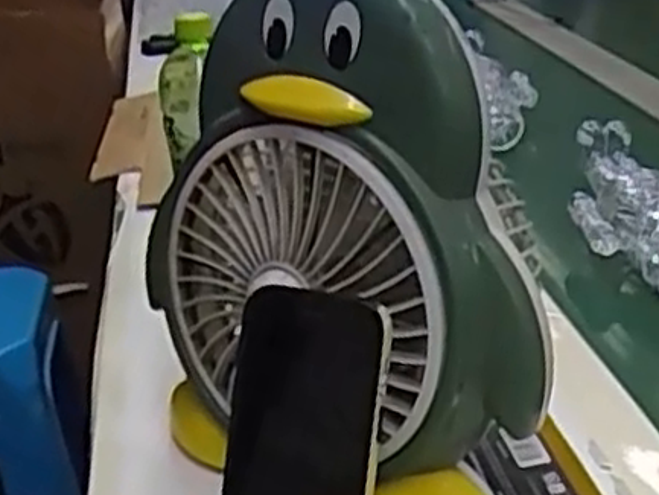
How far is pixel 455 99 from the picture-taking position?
18.77 inches

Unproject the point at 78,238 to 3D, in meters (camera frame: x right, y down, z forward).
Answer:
(-0.380, -0.015, 1.640)

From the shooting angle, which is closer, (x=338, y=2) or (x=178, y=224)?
(x=338, y=2)

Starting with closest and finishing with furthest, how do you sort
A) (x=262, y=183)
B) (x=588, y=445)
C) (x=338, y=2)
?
1. (x=338, y=2)
2. (x=262, y=183)
3. (x=588, y=445)

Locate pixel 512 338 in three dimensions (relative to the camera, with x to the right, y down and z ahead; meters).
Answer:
(0.090, 0.045, 0.502)

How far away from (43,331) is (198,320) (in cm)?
94.1

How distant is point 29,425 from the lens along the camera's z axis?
1337 mm

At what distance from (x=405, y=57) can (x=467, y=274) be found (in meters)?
0.108

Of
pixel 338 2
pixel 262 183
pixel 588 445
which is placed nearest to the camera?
pixel 338 2

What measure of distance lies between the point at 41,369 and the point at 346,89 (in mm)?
1037

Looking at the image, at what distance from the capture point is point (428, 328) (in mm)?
495

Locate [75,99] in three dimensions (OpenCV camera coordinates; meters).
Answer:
(-0.385, -0.226, 1.633)

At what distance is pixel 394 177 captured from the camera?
49.1 centimetres

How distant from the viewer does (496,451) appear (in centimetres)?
60.8

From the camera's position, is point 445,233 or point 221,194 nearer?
point 445,233

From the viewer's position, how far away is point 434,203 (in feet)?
1.591

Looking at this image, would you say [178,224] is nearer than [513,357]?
No

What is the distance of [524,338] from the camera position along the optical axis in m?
0.502

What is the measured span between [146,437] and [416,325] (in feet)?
0.729

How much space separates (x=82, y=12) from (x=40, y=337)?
52.4 centimetres

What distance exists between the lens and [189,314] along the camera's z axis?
607 millimetres

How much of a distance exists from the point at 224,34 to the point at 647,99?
0.979m

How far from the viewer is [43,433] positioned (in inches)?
53.13
